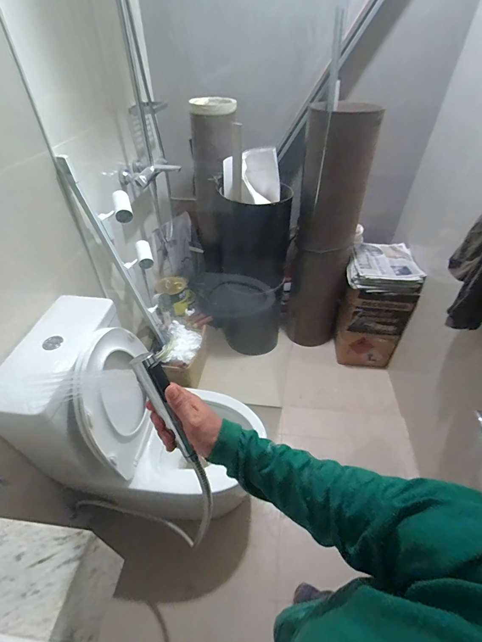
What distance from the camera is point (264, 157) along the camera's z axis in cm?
137.7

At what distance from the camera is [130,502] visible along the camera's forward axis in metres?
1.007

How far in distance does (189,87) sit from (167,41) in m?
0.185

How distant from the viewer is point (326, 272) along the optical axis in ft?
5.426

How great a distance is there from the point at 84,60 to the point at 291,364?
1.613 metres

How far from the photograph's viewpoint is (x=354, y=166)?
53.77 inches

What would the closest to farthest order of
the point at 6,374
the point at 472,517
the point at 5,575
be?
the point at 472,517, the point at 5,575, the point at 6,374

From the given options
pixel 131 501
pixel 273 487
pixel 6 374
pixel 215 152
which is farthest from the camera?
pixel 215 152

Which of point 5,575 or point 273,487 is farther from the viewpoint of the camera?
point 5,575

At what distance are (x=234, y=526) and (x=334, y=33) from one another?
1.991 m

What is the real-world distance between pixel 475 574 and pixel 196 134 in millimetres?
1627

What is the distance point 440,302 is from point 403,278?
0.687 feet

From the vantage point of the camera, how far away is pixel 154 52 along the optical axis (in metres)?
1.436

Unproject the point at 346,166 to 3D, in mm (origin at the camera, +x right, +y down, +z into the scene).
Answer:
(464, -679, 1360)

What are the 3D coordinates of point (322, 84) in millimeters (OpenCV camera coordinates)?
(362, -1048, 1376)

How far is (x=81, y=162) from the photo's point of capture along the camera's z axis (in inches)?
46.89

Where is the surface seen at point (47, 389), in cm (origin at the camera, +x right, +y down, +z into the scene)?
(-44.5, 15.9, 71.5)

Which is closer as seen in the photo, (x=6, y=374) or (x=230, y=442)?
(x=230, y=442)

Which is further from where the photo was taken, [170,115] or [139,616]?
[170,115]

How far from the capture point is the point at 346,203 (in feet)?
4.890

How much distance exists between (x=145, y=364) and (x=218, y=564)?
115.6 centimetres

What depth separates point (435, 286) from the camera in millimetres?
1518

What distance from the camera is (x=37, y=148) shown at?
0.837 metres
